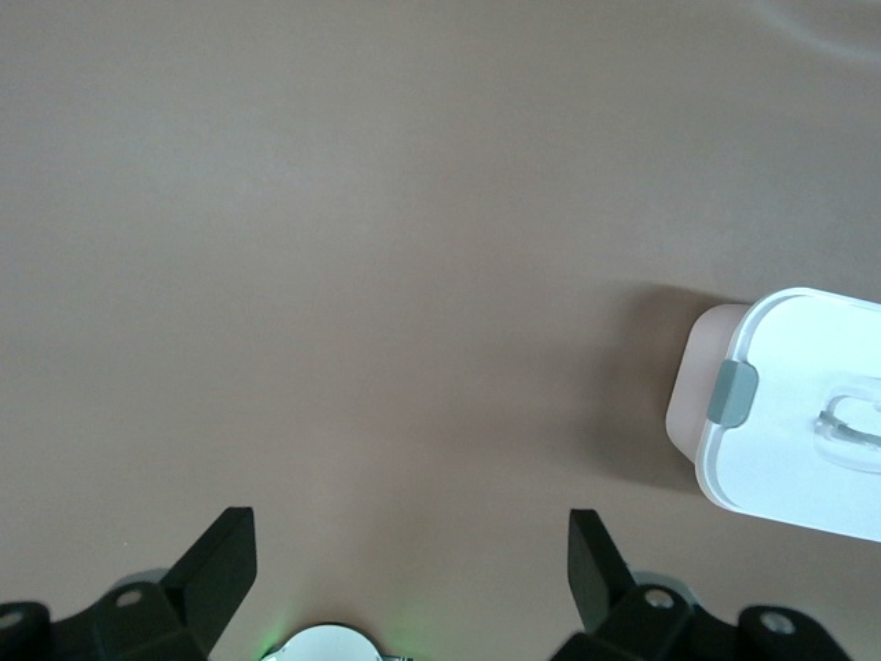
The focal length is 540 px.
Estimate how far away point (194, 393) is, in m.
0.653
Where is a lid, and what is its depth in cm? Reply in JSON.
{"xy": [790, 444], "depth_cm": 54.3}
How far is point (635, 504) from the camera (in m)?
0.709
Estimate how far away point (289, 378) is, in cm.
65.7
